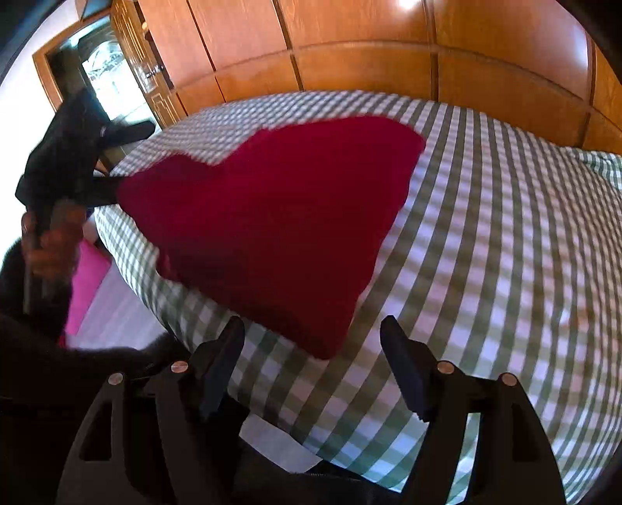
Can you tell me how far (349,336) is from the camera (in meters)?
0.158

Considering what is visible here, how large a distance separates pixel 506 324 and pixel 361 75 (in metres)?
0.579

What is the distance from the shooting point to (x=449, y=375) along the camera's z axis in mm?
66

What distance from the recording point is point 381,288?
0.564 feet

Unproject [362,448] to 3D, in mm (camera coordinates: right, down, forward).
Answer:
(32, 115, 117)

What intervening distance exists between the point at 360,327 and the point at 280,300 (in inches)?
2.36

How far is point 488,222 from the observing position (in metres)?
0.182

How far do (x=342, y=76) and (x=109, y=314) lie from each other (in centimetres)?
174.6

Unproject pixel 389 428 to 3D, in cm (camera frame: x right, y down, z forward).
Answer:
(4.8, 9.9, 11.7)

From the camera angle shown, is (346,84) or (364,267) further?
(346,84)

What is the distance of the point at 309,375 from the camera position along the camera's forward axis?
14.9 cm

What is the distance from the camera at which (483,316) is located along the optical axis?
13.9 centimetres

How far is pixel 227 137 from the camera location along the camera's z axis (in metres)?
0.428

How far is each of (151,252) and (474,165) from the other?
42.7 cm

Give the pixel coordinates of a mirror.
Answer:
[105,78]

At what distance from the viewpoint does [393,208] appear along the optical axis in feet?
0.685

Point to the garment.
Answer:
(272, 218)

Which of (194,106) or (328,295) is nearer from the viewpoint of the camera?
(328,295)

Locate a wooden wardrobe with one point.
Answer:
(350, 51)

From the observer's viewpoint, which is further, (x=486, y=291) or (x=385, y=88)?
(x=385, y=88)
